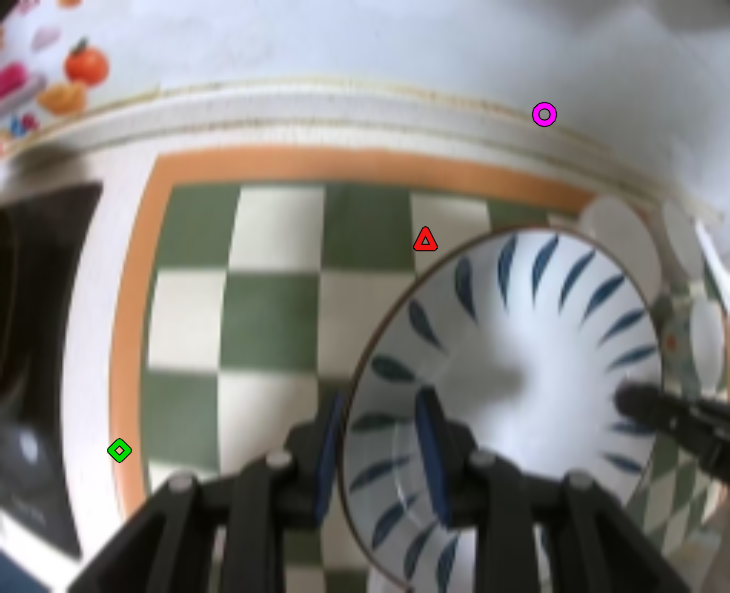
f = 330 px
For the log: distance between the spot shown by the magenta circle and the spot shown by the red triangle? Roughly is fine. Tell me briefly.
Roughly 0.20m.

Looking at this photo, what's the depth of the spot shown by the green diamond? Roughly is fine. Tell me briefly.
The camera is 0.19m from the spot shown by the green diamond.

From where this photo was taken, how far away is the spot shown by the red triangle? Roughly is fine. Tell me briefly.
It's about 0.27m away.

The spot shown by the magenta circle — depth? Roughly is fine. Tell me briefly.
Looks like 0.27m.

